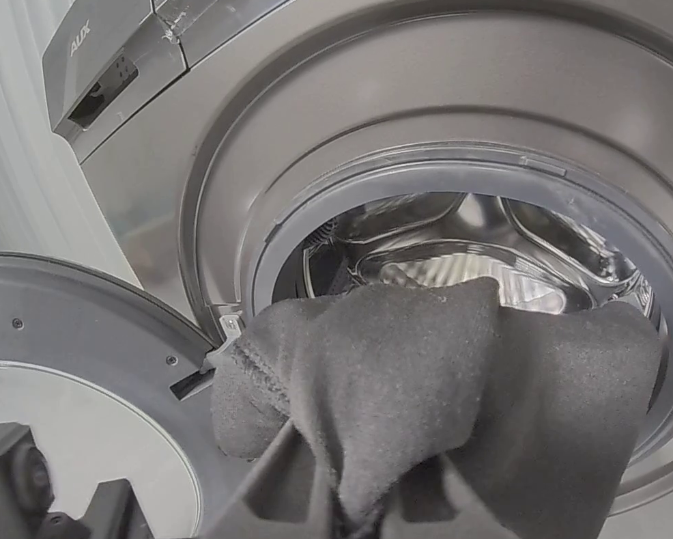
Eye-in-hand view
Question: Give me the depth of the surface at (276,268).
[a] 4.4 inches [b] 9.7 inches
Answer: [b]

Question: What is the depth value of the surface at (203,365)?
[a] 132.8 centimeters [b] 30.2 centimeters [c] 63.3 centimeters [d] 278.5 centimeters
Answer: [b]

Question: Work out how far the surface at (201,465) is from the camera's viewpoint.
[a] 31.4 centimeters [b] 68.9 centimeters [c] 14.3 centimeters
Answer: [a]

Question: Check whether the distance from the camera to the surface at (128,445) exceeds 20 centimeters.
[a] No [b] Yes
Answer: [b]

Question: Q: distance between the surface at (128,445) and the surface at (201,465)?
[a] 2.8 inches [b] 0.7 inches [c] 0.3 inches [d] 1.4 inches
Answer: [a]

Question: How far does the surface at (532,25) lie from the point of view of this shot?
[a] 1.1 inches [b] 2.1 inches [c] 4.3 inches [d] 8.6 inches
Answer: [c]

